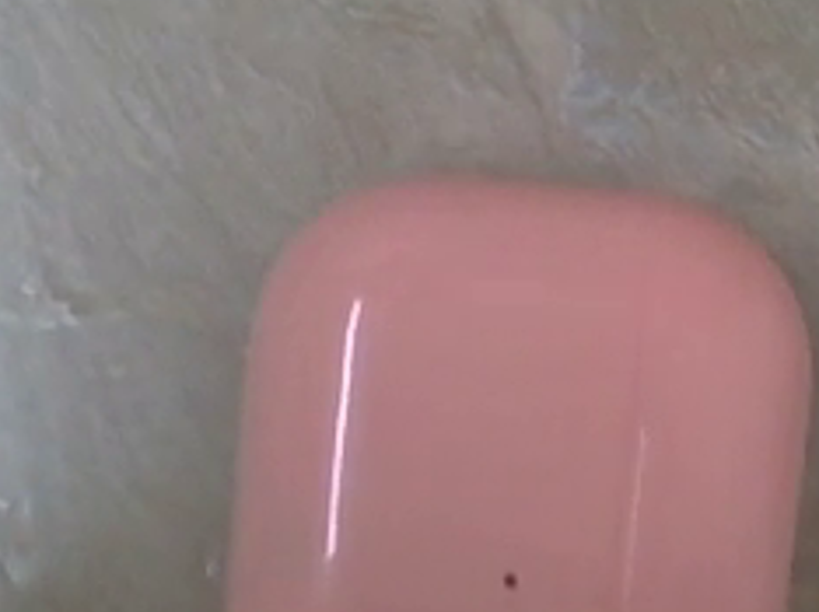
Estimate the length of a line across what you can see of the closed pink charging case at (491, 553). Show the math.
True size ≈ 4.5 cm
Opposite edges: (233, 525), (790, 586)
Size in the image = √((790 - 233)² + (586 - 525)²) = 560 px
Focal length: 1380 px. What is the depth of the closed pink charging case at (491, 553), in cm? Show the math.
Depth = focal length · true size / size in the image = 1380 · 4.5 / 560 = 11.1 cm
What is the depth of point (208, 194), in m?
0.123
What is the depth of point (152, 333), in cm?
12.3
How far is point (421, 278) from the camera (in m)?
0.107
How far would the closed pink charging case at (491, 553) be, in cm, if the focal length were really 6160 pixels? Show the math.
Depth = focal length · true size / size in the image = 6160 · 4.5 / 560 = 49.5 cm
